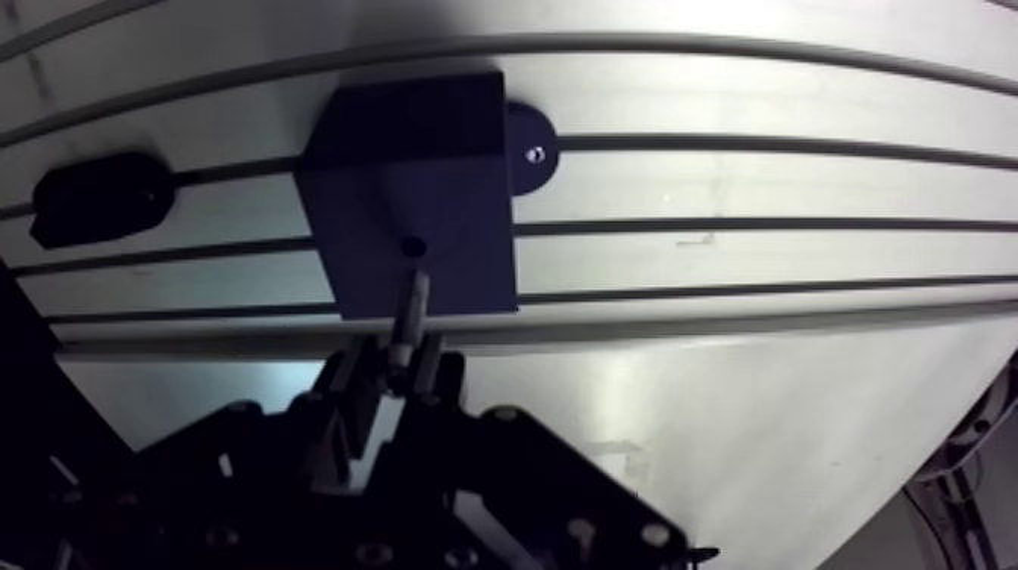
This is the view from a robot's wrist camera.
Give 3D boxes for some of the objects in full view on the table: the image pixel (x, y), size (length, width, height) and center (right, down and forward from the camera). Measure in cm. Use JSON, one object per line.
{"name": "black plastic part", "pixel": [123, 194], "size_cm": [9.4, 3.9, 3.4], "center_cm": [-22.1, -4.8, 25.4]}

